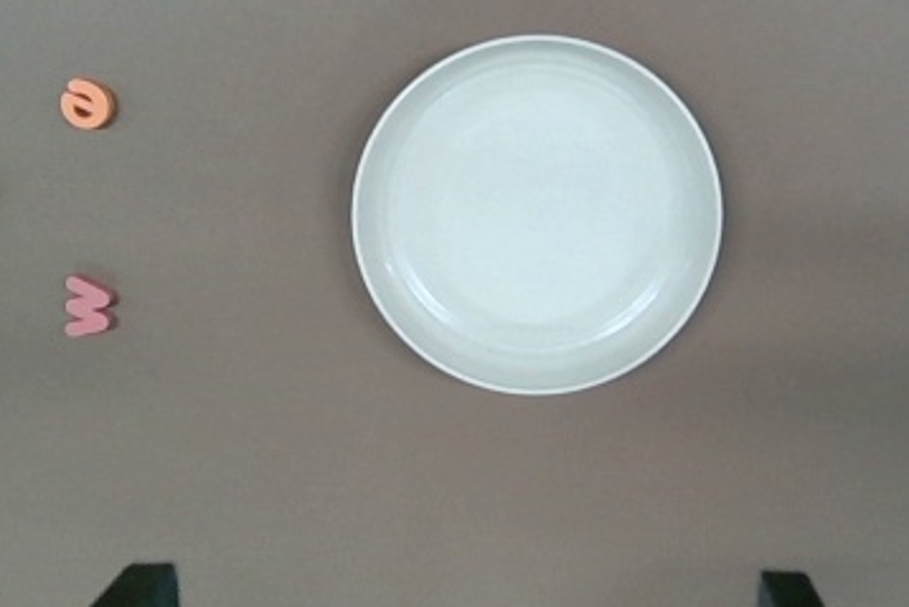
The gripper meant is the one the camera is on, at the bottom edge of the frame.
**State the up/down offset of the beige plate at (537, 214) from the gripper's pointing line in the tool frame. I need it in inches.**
1.0 up

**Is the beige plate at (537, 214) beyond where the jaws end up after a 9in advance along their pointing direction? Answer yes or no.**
yes

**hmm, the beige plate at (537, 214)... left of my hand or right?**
right

